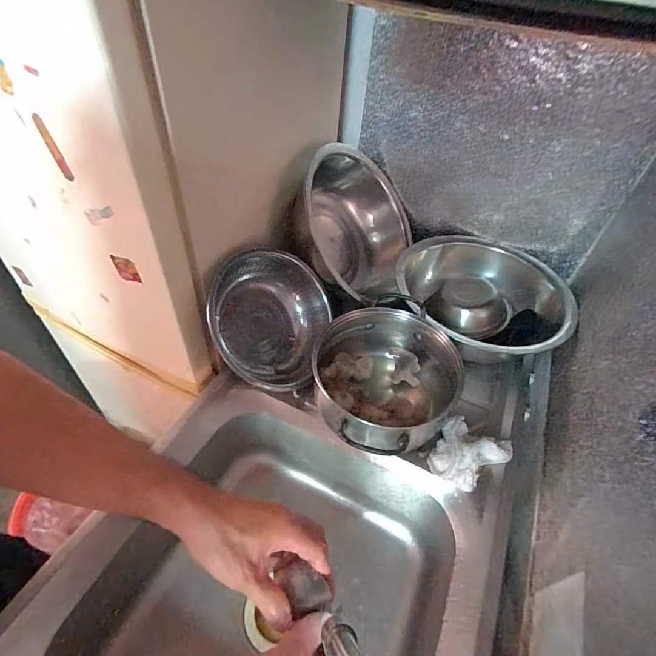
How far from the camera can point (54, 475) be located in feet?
0.99

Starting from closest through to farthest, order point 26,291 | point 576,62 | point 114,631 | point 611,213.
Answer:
point 114,631
point 576,62
point 611,213
point 26,291

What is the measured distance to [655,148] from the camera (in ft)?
2.06

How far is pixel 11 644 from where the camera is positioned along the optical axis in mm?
410

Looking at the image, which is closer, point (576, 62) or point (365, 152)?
point (576, 62)

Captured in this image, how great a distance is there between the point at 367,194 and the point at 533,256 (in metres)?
0.39

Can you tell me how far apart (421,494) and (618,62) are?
29.01 inches

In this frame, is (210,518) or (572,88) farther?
(572,88)

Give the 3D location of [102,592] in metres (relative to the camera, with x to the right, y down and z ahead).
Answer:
(-0.332, 0.389, 0.552)

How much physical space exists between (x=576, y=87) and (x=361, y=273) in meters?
0.49

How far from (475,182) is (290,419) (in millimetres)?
613

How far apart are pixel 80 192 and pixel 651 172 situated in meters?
0.90

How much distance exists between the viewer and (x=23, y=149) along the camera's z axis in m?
0.47

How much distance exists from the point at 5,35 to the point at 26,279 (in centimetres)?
53.0

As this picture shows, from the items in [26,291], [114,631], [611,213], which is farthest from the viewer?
[26,291]

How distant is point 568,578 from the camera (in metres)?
0.39

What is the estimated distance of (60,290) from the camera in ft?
2.34

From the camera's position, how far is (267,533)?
1.081 feet

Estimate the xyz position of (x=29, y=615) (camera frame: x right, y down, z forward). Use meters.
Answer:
(-0.343, 0.330, 0.431)

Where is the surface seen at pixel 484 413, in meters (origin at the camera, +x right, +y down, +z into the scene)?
(0.278, 0.152, 0.669)

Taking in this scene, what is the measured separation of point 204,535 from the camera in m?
0.32

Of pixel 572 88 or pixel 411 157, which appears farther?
pixel 411 157

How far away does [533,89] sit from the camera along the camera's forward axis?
65.0 centimetres
